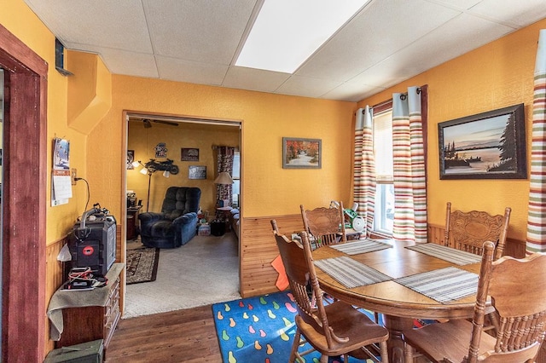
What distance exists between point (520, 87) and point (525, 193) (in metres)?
0.78

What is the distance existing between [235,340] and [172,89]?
2610 millimetres

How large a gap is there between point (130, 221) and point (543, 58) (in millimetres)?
6395

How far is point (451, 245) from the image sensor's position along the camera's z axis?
2.31 metres

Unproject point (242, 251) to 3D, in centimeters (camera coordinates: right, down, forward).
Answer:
(-37, 85, 304)

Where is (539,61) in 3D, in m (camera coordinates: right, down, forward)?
(1.73, -0.78, 1.63)

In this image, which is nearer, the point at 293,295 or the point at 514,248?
the point at 293,295

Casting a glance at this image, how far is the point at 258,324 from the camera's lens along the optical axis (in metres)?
2.40

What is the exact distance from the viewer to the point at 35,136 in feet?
5.66

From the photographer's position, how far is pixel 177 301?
285cm

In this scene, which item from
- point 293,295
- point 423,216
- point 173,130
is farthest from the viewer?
point 173,130

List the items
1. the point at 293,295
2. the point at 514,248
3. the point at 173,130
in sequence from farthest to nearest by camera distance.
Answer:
the point at 173,130
the point at 514,248
the point at 293,295

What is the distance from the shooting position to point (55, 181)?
76.2 inches

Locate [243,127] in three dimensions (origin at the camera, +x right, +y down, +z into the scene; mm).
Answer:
(-359, -660, 3059)

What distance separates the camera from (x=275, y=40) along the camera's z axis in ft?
7.20

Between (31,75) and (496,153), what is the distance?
3.46 metres

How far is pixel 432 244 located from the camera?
209 cm

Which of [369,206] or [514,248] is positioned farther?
[369,206]

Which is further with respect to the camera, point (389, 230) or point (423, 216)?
point (389, 230)

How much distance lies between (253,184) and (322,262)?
1.60 m

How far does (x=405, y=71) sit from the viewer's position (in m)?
2.55

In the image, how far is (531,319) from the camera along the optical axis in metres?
1.03

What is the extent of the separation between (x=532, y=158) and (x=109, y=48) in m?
3.29
